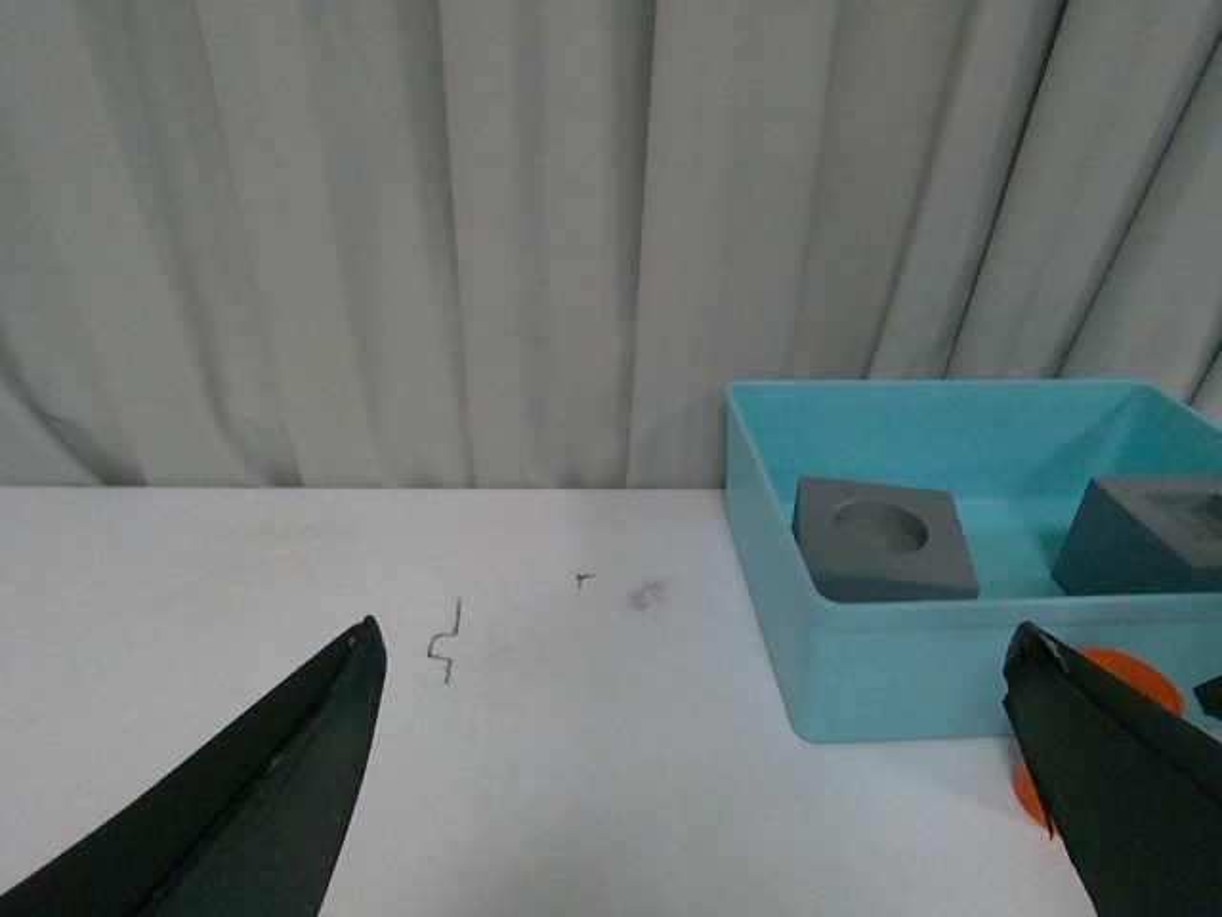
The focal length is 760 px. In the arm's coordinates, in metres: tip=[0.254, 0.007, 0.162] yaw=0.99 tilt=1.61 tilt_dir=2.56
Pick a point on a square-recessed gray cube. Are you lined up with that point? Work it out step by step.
Square-recessed gray cube: pixel (1146, 533)
Spot straight below the gripper: below the image
Error right in the image ≈ 0.302 m
Error up in the image ≈ 0.280 m
Image right, in the arm's axes = (cos(yaw), sin(yaw)) = (cos(0.99), sin(0.99)) = (0.549, 0.836)
Image up, in the arm's axes = (-sin(yaw), cos(yaw)) = (-0.836, 0.549)
Move = error right * image right + error up * image up = 0.302 * (0.549, 0.836) + 0.280 * (-0.836, 0.549) = (-0.068, 0.406) m
New position = tip + move = (0.254, 0.007) + (-0.068, 0.406) = (0.186, 0.413) m
Distance to move = sqrt((-0.068)^2 + 0.406^2) = 0.412 m
Lined up (within 0.02 m)? 0.412 >= 0.02, so no
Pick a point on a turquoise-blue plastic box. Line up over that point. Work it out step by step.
Turquoise-blue plastic box: pixel (896, 681)
Spot straight below the gripper: below the image
Error right in the image ≈ 0.138 m
Error up in the image ≈ 0.198 m
Image right, in the arm's axes = (cos(yaw), sin(yaw)) = (cos(0.99), sin(0.99)) = (0.549, 0.836)
Image up, in the arm's axes = (-sin(yaw), cos(yaw)) = (-0.836, 0.549)
Move = error right * image right + error up * image up = 0.138 * (0.549, 0.836) + 0.198 * (-0.836, 0.549) = (-0.090, 0.224) m
New position = tip + move = (0.254, 0.007) + (-0.090, 0.224) = (0.164, 0.231) m
Distance to move = sqrt((-0.090)^2 + 0.224^2) = 0.241 m
Already lined up (within 0.02 m)? 0.241 >= 0.02, so no
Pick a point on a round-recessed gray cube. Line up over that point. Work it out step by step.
Round-recessed gray cube: pixel (884, 541)
Spot straight below the gripper: below the image
Error right in the image ≈ 0.153 m
Error up in the image ≈ 0.280 m
Image right, in the arm's axes = (cos(yaw), sin(yaw)) = (cos(0.99), sin(0.99)) = (0.549, 0.836)
Image up, in the arm's axes = (-sin(yaw), cos(yaw)) = (-0.836, 0.549)
Move = error right * image right + error up * image up = 0.153 * (0.549, 0.836) + 0.280 * (-0.836, 0.549) = (-0.150, 0.282) m
New position = tip + move = (0.254, 0.007) + (-0.150, 0.282) = (0.104, 0.289) m
Distance to move = sqrt((-0.150)^2 + 0.282^2) = 0.319 m
Already lined up (within 0.02 m)? 0.319 >= 0.02, so no
